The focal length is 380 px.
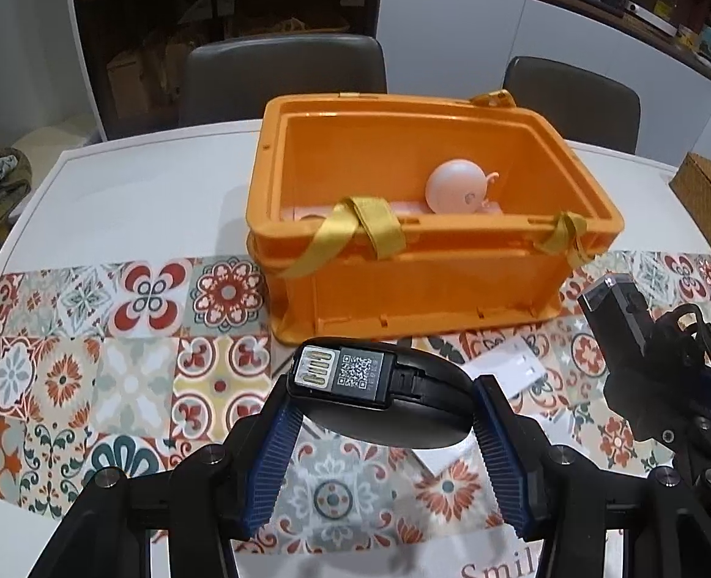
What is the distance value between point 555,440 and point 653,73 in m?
1.38

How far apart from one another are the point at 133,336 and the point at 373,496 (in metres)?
0.27

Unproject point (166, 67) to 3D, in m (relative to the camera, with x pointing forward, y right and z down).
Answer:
(0.920, -0.607, -0.682)

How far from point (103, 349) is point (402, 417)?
1.155 ft

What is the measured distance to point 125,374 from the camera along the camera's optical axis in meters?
0.30

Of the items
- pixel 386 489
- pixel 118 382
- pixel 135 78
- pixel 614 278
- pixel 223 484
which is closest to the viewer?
pixel 223 484

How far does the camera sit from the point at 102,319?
33.7cm

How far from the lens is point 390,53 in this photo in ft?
2.73

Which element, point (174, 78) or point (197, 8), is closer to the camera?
point (174, 78)

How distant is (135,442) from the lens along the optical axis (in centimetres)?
26.8

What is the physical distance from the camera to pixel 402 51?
2.723ft

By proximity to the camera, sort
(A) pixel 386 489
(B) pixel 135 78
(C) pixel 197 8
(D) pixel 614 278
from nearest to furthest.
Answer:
(D) pixel 614 278 < (A) pixel 386 489 < (B) pixel 135 78 < (C) pixel 197 8

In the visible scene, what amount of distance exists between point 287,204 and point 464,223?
0.18 m

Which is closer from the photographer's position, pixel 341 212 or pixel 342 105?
pixel 341 212

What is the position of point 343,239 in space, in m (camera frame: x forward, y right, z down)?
(0.221, -0.007, -0.029)

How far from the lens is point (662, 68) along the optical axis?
835 millimetres

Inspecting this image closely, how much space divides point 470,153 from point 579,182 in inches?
5.12

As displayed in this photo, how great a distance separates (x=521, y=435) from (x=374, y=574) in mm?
227

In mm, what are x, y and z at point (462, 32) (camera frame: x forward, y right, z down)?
(790, 267, -675)

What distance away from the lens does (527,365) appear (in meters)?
0.32

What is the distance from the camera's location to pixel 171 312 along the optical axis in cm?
34.8

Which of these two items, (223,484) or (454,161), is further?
(454,161)

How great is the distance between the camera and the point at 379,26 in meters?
0.77
